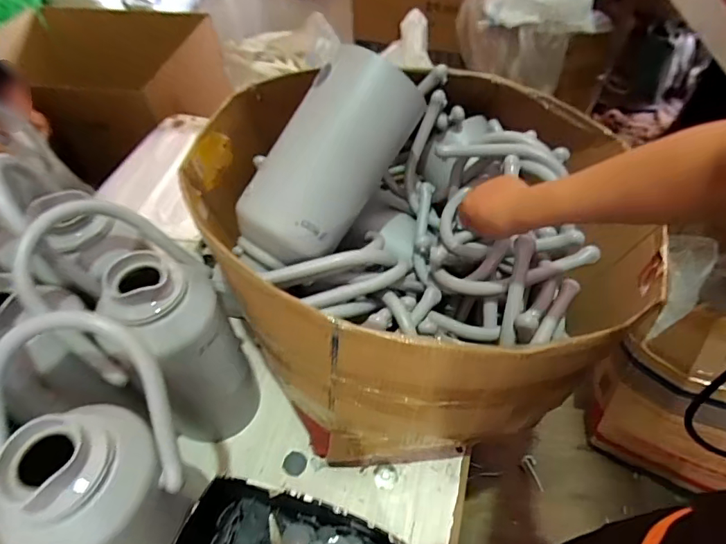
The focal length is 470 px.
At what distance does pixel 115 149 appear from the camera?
159.7 cm

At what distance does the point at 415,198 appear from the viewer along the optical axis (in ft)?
2.88

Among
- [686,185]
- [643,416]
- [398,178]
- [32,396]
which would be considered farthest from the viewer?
[643,416]

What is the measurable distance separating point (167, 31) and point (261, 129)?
130.4 centimetres

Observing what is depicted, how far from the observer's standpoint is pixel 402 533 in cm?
71.2

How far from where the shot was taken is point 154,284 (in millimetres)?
580

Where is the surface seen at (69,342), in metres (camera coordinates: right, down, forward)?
(-0.357, 0.085, 0.574)

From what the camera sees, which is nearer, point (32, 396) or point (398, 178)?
point (32, 396)

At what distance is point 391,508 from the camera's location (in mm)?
735

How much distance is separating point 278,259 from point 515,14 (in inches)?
76.21

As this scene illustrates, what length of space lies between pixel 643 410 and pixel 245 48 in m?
1.54

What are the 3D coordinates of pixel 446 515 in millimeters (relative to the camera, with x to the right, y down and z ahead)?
(128, 375, 725)

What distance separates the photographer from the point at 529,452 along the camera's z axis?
4.445 feet

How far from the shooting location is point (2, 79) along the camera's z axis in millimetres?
1287

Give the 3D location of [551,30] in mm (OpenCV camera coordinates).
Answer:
(846, -1085, 2115)

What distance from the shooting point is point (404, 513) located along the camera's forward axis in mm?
732

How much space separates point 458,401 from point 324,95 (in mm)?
467

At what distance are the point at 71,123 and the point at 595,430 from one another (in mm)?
1813

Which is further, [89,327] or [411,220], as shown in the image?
[411,220]

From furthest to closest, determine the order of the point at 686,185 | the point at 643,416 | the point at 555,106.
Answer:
the point at 643,416 > the point at 555,106 > the point at 686,185

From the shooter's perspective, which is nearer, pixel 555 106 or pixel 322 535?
pixel 322 535

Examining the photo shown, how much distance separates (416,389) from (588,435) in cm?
102.7

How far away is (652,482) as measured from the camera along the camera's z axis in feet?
4.30
